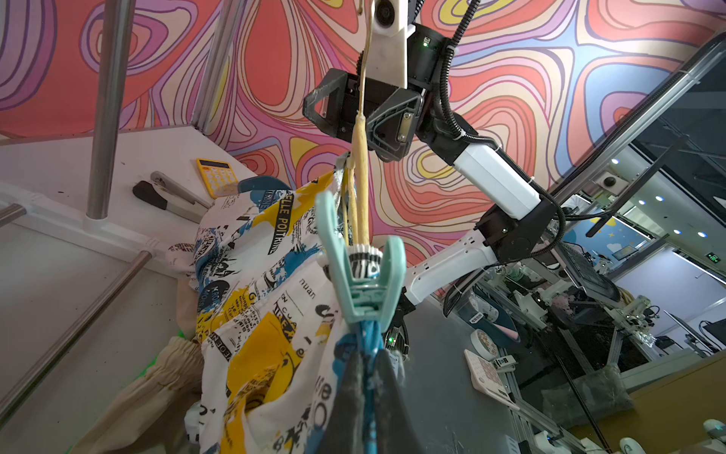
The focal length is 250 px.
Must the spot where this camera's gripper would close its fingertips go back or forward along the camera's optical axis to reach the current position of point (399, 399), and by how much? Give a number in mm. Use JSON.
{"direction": "back", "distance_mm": 25}

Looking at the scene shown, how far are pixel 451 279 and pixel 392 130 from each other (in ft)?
1.181

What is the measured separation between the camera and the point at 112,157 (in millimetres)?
344

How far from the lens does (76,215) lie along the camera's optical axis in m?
0.390

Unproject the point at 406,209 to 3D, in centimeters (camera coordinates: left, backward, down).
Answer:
(-13.6, -81.8, -4.4)

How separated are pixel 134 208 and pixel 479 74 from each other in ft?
2.711

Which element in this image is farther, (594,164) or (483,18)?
(594,164)

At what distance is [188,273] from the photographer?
403 millimetres

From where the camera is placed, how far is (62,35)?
0.460 m

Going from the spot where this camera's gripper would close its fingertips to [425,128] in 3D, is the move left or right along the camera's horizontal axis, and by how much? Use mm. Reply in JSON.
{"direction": "right", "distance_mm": 86}

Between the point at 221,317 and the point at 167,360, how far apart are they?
5.7 centimetres

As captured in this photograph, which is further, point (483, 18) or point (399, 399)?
point (483, 18)

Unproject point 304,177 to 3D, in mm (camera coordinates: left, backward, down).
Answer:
(202, -857, -145)

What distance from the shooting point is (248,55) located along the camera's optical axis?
755 mm

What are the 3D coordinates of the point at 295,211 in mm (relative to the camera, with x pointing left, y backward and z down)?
(77, -285, -12)

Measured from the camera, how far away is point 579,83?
61.6cm

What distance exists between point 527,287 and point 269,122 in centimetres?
133.4

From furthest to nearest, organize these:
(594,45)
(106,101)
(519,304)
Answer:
(519,304) → (594,45) → (106,101)

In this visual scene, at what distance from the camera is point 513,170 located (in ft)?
1.395

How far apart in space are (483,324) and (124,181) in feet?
3.495

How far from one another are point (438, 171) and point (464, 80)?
0.228m

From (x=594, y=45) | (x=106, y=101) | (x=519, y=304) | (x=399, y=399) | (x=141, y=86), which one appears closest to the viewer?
(x=399, y=399)

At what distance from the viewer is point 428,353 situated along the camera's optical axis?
0.677m

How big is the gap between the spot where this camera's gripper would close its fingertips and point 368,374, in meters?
0.019

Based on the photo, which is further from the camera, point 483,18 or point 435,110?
point 483,18

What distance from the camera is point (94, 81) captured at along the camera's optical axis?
539 mm

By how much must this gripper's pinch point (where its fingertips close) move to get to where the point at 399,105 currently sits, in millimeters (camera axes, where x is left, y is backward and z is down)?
(-35, -158, -160)
